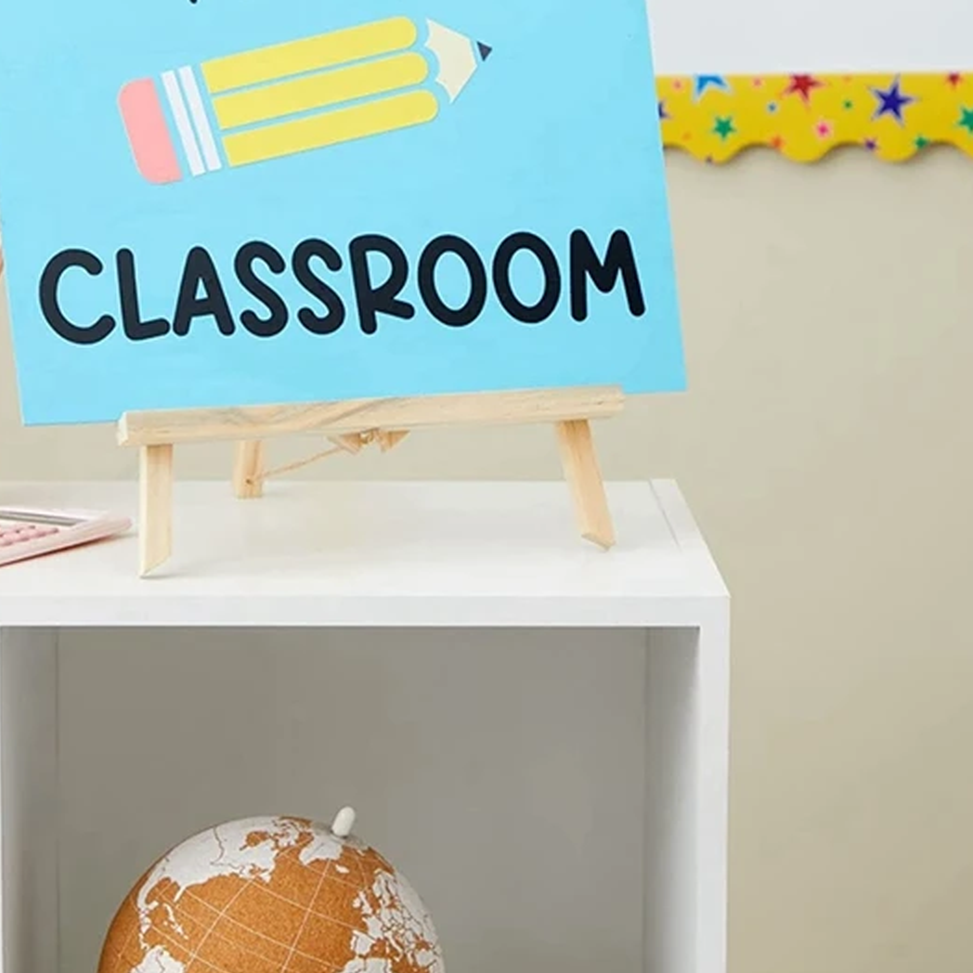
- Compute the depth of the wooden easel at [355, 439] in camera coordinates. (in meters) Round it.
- Its depth is about 1.39 m.
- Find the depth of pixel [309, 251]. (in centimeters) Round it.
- Estimated at 135 cm.
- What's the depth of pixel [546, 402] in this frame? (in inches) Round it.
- The camera is 54 in from pixel [546, 402].
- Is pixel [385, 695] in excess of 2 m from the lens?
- No
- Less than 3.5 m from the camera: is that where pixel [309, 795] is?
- Yes
